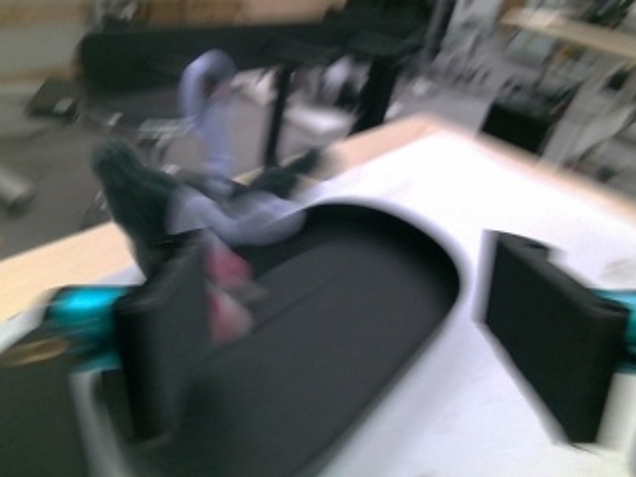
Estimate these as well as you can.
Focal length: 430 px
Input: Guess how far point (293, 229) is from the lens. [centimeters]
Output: 38.7 cm
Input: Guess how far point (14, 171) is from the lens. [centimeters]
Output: 152.5 cm
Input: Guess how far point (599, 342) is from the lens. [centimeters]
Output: 6.6 cm
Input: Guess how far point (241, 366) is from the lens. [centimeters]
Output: 27.7 cm
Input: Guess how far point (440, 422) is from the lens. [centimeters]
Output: 27.3 cm
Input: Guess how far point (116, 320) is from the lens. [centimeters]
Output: 7.1 cm
